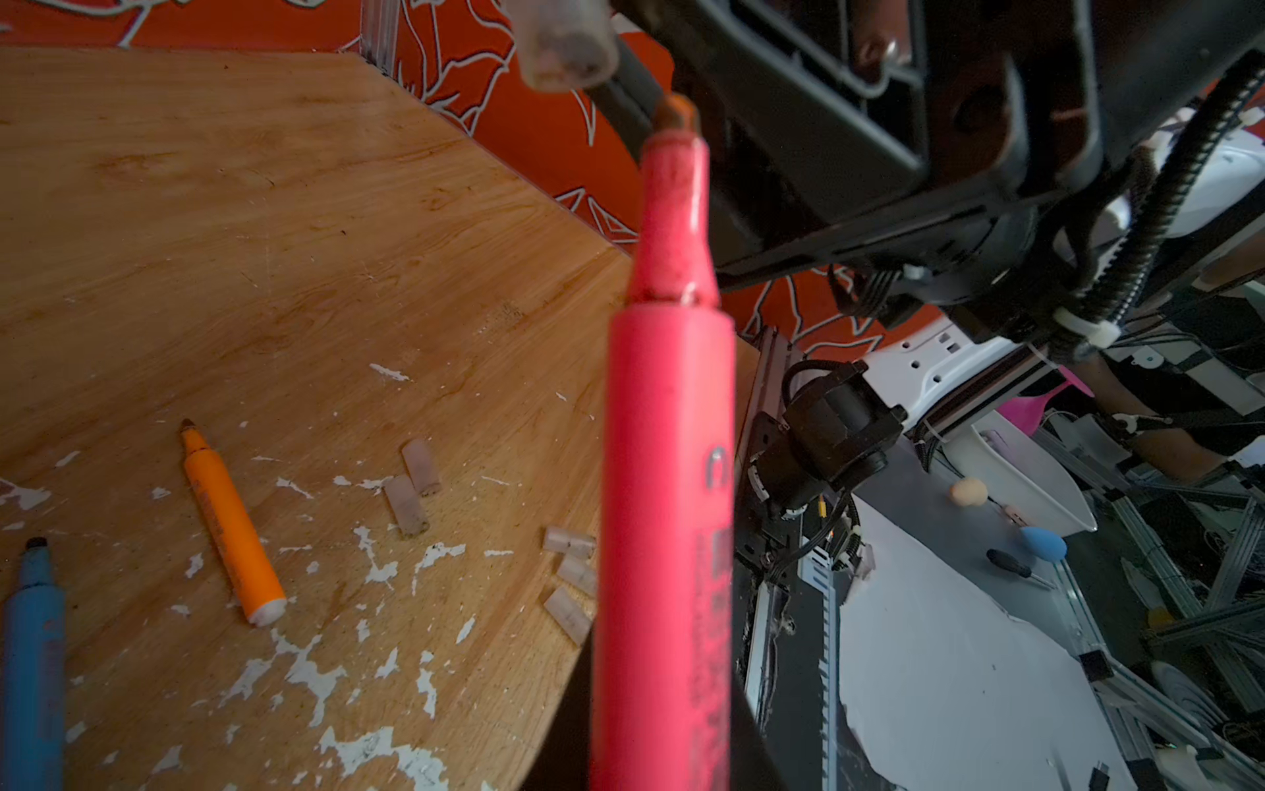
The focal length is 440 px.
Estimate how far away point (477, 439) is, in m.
0.345
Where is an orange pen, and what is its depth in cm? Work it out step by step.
Location: (232, 528)
Opposite edges: (181, 424), (273, 623)
Span in pixels = sqrt((273 - 181)**2 + (623 - 424)**2) = 219 px
Real span ~ 12.3 cm
Depth = focal length * real span / span in pixels = 440 * 12.3 / 219 = 24.7 cm
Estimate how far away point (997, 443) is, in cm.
75.7
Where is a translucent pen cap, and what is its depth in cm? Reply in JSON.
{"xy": [565, 41], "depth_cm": 6.7}
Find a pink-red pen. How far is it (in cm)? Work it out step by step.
Location: (667, 480)
Opposite edges: (605, 442), (734, 444)
Span in pixels = sqrt((734 - 605)**2 + (444 - 442)**2) = 129 px
Real span ~ 1.4 cm
Depth = focal length * real span / span in pixels = 440 * 1.4 / 129 = 4.8 cm
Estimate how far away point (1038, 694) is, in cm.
46.7
